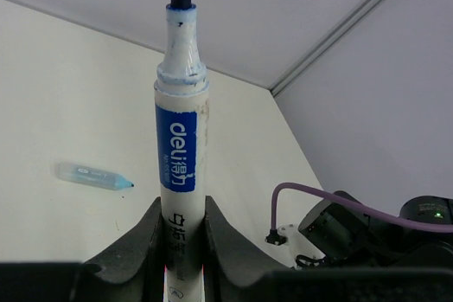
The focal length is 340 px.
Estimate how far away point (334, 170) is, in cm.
88.3
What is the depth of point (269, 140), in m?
0.810
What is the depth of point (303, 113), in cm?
96.5
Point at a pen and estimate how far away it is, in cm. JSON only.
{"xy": [182, 84], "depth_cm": 8.8}
